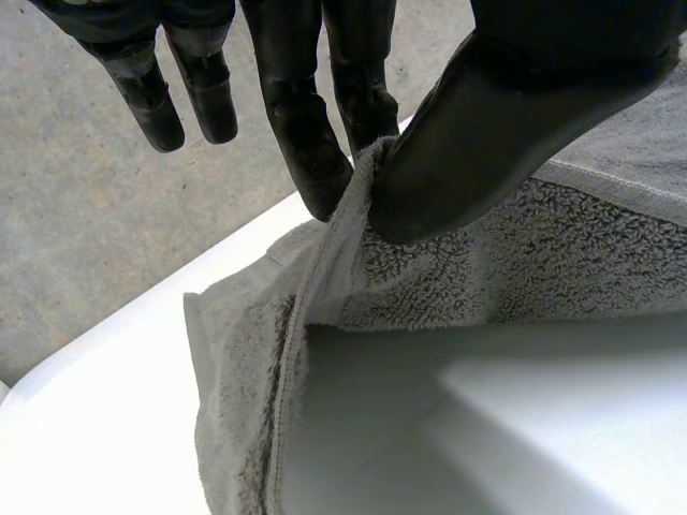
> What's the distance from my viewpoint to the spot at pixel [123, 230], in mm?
Looks like 613 mm.
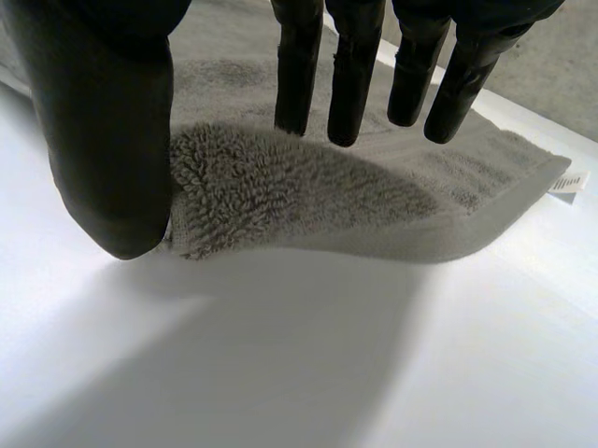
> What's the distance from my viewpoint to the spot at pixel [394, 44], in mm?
Looks like 707 mm.
